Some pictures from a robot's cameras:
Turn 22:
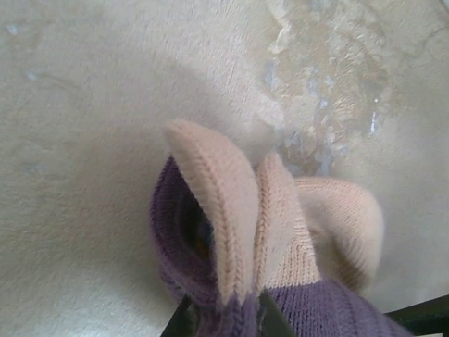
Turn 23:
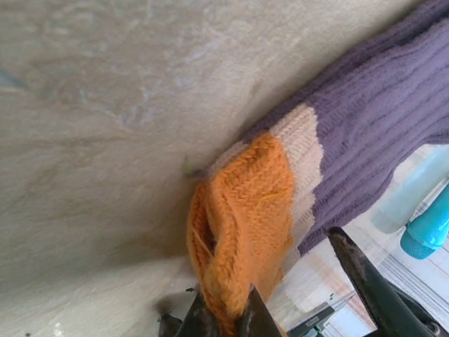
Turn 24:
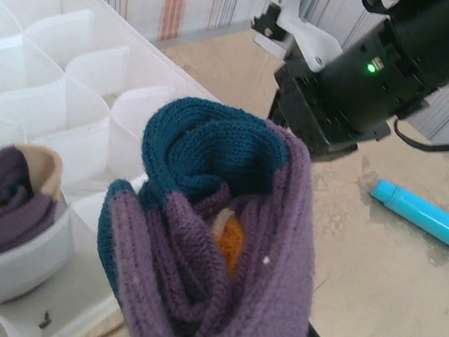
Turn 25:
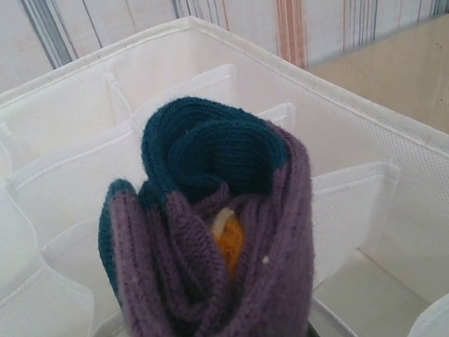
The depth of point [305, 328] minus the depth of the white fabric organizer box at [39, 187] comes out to -136 mm.
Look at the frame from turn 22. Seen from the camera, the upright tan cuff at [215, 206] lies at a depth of 79 mm.
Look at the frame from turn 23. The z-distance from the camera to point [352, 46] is 93 mm.
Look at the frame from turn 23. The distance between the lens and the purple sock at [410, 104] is 117 mm.
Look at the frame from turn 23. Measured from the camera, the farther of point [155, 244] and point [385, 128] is point [385, 128].
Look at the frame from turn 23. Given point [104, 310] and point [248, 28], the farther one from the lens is point [104, 310].
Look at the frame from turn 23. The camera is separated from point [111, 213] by 72 mm.
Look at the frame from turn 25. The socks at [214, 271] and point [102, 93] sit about 220 mm from each other.
